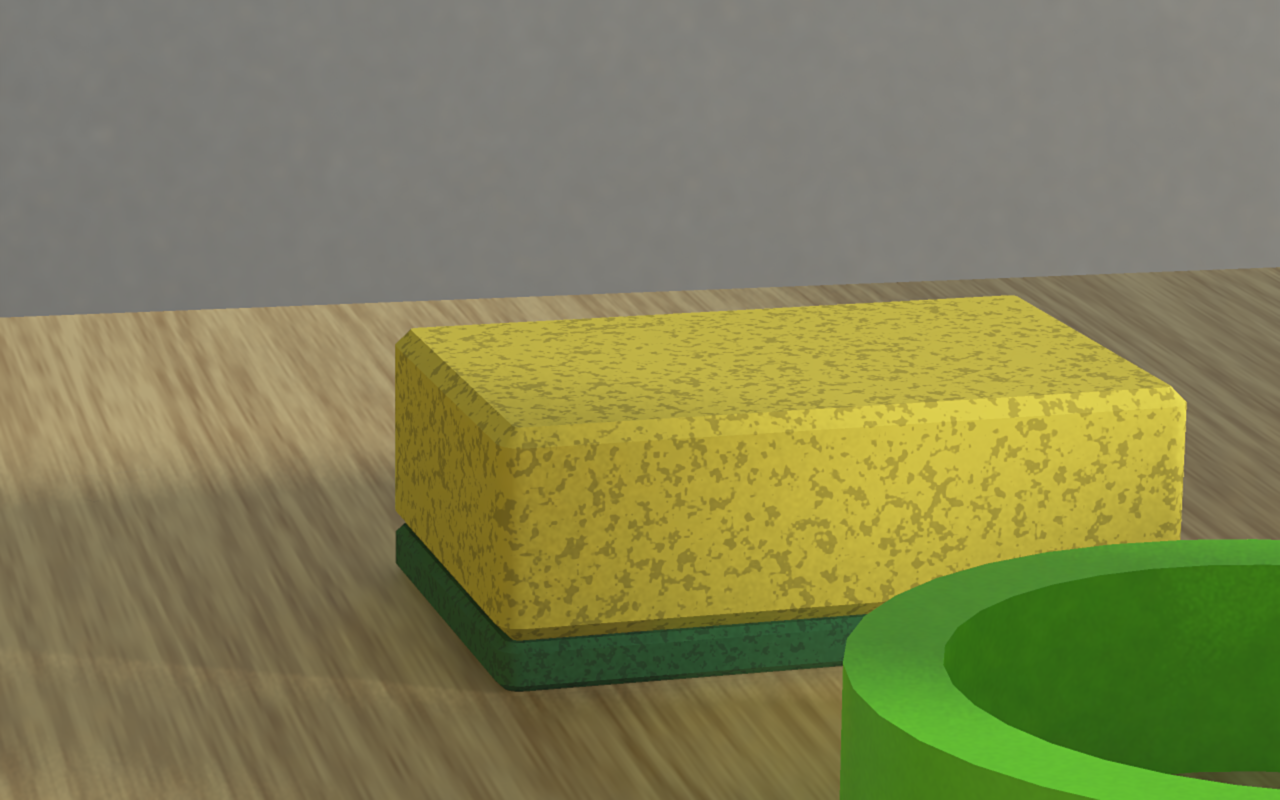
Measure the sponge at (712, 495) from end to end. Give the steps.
Real size ≈ 9.9 cm
Opposite edges: (398, 513), (1183, 470)
Apparent size = √((1183 - 398)² + (513 - 470)²) = 786 px
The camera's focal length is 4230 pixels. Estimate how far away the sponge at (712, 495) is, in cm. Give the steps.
Distance from the camera = focal length × real size / apparent size = 4230 × 9.9 / 786 = 53.3 cm
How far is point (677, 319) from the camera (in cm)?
54.4
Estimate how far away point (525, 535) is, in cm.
49.0
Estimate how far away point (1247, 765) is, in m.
0.471
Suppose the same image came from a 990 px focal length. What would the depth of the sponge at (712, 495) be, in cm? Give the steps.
Distance from the camera = focal length × real size / apparent size = 990 × 9.9 / 786 = 12.5 cm
